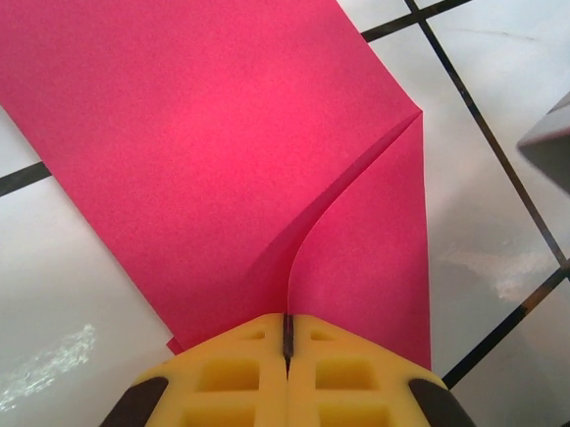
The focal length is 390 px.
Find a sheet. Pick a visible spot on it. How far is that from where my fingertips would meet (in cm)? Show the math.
Where the fingertips would meet: at (288, 335), depth ≈ 9.4 cm
Sheet: at (216, 133), depth ≈ 10.2 cm
Forward = object depth - fingertip depth = 10.2 - 9.4 = 0.8 cm
Right of the fingertips ≈ -1.9 cm
Down from the fingertips ≈ -5.0 cm
Total distance = √(forward² + right² + down²) = √(0.8² + (-1.9)² + (-5.0)²) = 5.4 cm
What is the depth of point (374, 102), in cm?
12.0
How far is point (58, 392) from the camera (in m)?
0.08
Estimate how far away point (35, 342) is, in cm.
8.1
